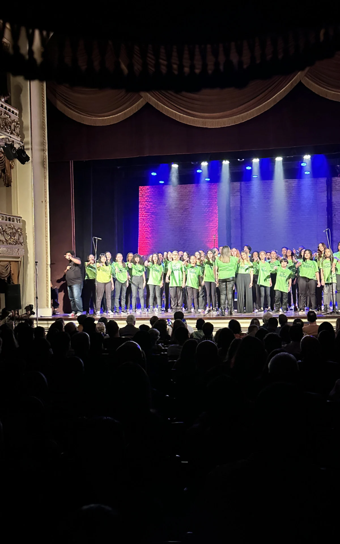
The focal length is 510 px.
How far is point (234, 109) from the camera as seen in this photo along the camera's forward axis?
38.0 ft

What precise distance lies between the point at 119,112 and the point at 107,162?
2.27 meters

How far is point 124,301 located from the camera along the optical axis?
1290 centimetres

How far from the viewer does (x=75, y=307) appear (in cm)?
1245

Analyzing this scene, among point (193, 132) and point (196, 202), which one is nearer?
point (193, 132)

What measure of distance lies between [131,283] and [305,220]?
19.9ft

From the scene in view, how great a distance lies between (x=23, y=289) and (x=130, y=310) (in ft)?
9.39

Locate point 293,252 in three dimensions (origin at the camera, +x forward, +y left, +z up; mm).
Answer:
(14367, -3516, 551)

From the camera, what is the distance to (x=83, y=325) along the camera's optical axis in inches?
248

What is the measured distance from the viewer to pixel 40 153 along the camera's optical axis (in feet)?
41.8

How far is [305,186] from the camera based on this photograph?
15492 millimetres

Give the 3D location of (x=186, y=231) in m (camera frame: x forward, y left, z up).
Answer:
(16.17, -0.51, 1.29)

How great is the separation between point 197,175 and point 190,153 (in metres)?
3.38

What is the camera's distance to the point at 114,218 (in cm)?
1463

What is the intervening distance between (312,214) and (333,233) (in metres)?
0.86

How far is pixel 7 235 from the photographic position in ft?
36.6

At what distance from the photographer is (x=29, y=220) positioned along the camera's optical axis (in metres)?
12.3

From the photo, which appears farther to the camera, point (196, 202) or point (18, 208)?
point (196, 202)

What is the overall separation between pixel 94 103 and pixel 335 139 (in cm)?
567

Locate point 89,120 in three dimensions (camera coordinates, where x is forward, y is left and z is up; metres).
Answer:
(12.12, 1.93, 3.62)
